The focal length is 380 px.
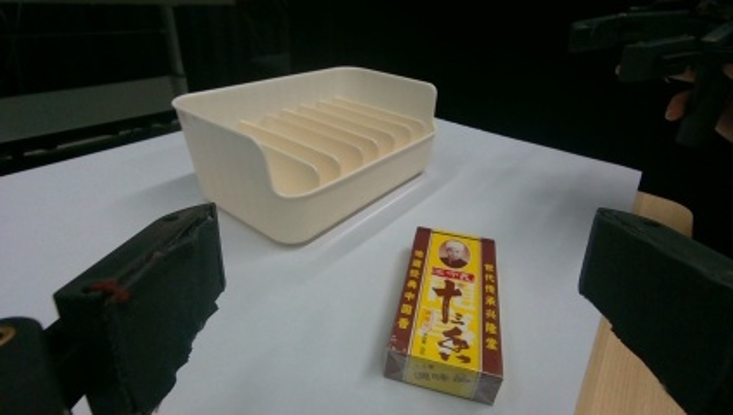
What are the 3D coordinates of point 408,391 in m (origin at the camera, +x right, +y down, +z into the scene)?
(0.022, 0.097, 0.198)

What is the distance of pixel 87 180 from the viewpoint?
0.365 m

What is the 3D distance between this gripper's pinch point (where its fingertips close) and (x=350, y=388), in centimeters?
12.3

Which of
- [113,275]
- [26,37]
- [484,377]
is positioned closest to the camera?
[113,275]

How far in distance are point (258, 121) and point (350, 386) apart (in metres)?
0.269

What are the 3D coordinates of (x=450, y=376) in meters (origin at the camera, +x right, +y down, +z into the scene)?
(0.043, 0.085, 0.190)

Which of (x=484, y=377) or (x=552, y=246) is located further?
(x=552, y=246)

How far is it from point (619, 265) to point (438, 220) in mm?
266

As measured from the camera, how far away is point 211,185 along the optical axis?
32.0 cm

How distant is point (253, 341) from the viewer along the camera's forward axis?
0.220m

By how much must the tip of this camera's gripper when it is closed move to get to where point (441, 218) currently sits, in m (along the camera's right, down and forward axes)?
(0.059, 0.002, 0.232)

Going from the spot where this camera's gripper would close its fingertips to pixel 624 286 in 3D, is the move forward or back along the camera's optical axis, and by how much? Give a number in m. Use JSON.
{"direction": "back", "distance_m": 0.037}

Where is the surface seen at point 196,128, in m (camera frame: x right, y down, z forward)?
(-0.131, -0.061, 0.287)

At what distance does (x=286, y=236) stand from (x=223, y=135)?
3.36 inches

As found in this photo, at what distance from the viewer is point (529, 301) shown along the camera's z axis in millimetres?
261

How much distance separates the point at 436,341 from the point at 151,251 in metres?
0.166

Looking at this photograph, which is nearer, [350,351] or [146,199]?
[350,351]

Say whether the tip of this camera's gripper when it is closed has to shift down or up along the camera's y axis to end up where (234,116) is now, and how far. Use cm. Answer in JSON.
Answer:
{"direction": "up", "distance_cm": 9.3}

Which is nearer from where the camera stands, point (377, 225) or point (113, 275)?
point (113, 275)

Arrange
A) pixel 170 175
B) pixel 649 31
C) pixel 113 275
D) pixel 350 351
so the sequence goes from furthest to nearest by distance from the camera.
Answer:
1. pixel 170 175
2. pixel 649 31
3. pixel 350 351
4. pixel 113 275

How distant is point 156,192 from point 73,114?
1.554 m

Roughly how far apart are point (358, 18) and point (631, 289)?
48.81 inches

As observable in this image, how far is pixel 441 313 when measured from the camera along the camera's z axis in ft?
0.707

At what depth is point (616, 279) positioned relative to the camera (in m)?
0.078

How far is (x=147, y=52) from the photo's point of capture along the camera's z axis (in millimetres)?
1636

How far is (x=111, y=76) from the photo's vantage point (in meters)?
1.593

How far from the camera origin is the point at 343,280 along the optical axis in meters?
0.268
